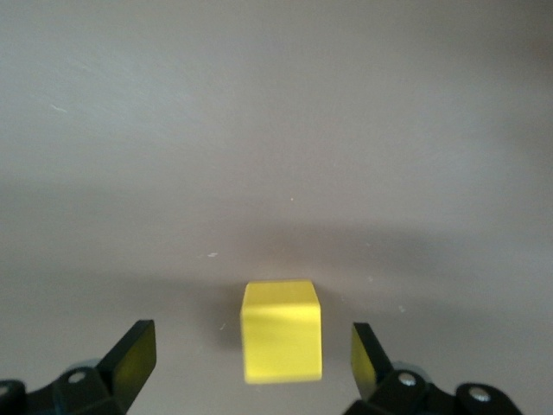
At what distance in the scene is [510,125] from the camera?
0.807 ft

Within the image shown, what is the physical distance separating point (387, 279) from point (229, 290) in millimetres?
124

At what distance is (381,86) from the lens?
9.48 inches

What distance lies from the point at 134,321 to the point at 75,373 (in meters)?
0.164

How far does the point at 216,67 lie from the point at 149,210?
0.116 m

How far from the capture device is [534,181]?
9.93 inches

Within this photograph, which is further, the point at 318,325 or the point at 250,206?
the point at 250,206

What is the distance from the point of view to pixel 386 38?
0.775 ft

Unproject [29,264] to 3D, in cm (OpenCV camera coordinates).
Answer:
(-19.1, 4.3, 25.4)

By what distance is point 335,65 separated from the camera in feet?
0.782

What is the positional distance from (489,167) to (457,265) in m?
0.079

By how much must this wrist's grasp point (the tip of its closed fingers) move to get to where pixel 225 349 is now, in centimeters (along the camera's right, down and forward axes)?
(-3.2, 5.3, 10.3)

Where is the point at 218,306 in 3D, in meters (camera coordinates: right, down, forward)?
(-0.047, 0.076, 0.262)

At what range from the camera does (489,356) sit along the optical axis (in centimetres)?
27.1

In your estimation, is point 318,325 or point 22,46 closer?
point 318,325

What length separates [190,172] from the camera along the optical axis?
0.247 metres

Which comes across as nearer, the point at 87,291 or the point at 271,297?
the point at 271,297

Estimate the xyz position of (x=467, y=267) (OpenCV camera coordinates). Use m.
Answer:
(0.148, 0.046, 0.261)

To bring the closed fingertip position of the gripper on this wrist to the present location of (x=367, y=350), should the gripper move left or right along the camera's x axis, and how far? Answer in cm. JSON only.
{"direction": "right", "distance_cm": 4.4}

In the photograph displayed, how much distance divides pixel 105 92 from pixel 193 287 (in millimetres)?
158

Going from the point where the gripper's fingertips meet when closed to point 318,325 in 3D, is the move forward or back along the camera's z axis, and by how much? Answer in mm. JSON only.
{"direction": "forward", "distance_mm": 46}

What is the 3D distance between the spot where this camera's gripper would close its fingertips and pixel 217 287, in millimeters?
103

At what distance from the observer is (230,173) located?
24.8 cm

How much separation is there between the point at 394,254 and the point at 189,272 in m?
0.159

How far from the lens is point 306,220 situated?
0.253 metres
